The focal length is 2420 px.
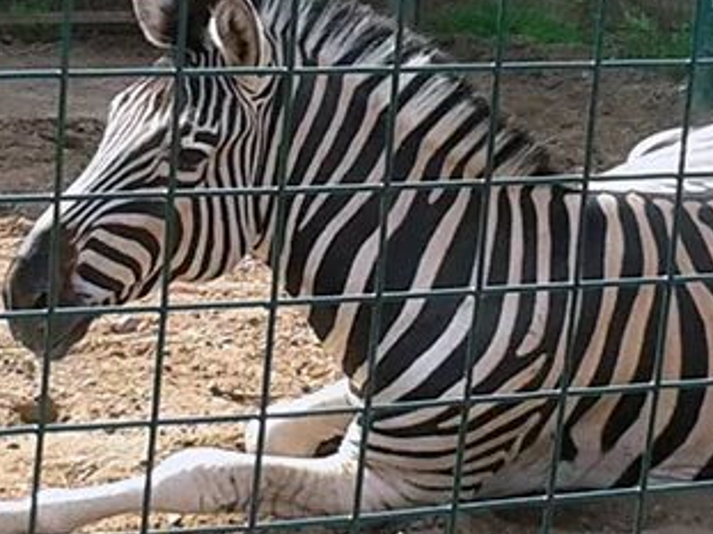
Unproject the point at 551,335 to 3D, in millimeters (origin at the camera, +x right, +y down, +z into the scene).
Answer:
(429, 152, 5312)

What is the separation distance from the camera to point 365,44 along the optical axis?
5195mm

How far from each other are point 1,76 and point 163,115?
282 cm

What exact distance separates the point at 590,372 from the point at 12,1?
18.0ft

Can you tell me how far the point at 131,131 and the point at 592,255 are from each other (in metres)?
1.07

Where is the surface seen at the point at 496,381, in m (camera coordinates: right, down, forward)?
(0.30, 0.25, 5.22)

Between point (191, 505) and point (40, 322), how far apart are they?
514 mm

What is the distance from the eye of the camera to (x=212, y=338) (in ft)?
20.8

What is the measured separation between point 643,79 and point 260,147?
4623mm

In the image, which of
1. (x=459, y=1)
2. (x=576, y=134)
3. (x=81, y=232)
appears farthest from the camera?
(x=459, y=1)

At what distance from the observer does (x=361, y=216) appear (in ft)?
17.5

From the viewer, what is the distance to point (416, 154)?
525cm

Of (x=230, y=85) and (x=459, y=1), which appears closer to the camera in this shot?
(x=230, y=85)

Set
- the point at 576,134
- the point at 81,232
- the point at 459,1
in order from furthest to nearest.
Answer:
the point at 459,1 > the point at 576,134 > the point at 81,232

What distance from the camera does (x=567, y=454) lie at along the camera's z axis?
17.6ft

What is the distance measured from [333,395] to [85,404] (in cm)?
71

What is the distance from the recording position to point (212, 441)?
5849 millimetres

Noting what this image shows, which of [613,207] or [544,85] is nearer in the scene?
[613,207]

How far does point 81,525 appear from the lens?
5065mm

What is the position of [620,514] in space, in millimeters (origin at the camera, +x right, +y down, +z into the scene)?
(584, 549, 5338)

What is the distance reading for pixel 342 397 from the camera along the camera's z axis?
5473 millimetres

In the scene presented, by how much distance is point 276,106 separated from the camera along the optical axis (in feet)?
17.6
